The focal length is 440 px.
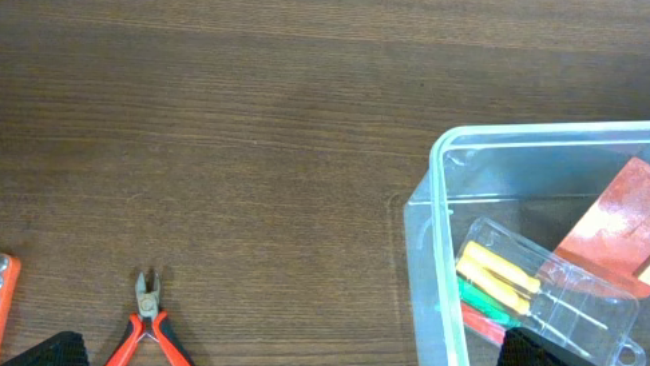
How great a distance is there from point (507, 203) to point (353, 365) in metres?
0.163

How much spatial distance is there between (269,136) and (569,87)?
0.251 meters

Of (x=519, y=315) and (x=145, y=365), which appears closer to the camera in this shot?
(x=145, y=365)

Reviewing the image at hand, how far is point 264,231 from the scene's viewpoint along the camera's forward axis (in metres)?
0.308

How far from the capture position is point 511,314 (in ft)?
0.948

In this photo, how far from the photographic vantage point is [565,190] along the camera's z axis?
0.325 m

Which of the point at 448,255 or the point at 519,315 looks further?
the point at 519,315

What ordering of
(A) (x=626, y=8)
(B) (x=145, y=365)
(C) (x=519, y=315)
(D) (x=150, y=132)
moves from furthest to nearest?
(A) (x=626, y=8) → (D) (x=150, y=132) → (C) (x=519, y=315) → (B) (x=145, y=365)

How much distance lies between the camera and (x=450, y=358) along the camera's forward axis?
0.203m

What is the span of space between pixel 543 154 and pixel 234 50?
243mm

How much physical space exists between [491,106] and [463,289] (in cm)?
15.6

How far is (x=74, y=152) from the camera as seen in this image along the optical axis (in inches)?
12.44

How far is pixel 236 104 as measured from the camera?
341mm

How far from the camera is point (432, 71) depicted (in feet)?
1.207

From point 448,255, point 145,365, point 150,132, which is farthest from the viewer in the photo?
point 150,132

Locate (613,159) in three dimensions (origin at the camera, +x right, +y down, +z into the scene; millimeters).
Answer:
(176, -14, 276)

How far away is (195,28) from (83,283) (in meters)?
0.222

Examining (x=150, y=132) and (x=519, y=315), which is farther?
(x=150, y=132)

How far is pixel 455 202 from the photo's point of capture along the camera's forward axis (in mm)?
326

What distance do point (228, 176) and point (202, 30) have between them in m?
0.135

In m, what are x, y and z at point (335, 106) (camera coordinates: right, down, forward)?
(0.007, -0.061, 0.349)

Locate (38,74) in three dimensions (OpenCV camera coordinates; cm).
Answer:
(-23.1, -8.8, 33.6)

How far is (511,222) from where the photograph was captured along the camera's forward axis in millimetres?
325
